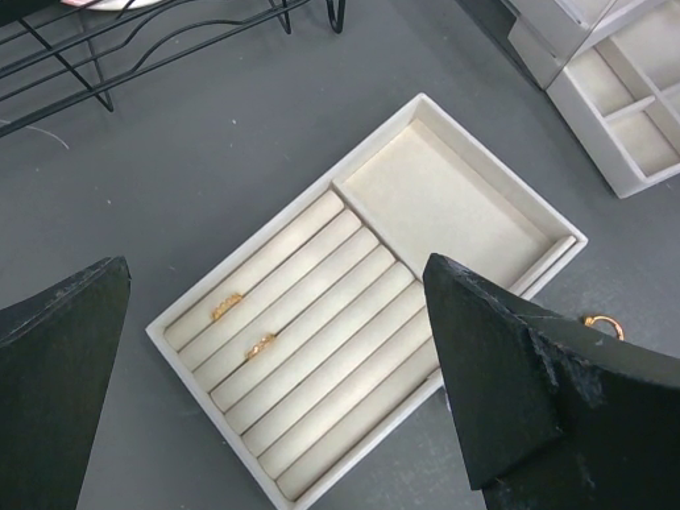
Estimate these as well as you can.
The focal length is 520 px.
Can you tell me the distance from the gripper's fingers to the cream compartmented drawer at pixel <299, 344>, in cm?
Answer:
16.9 cm.
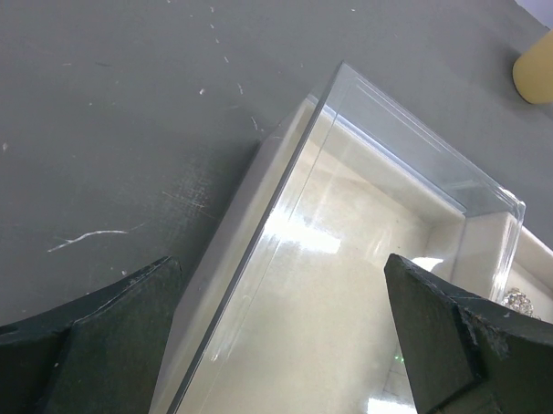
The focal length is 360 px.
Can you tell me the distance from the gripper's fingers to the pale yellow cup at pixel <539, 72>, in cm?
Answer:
40.3 cm.
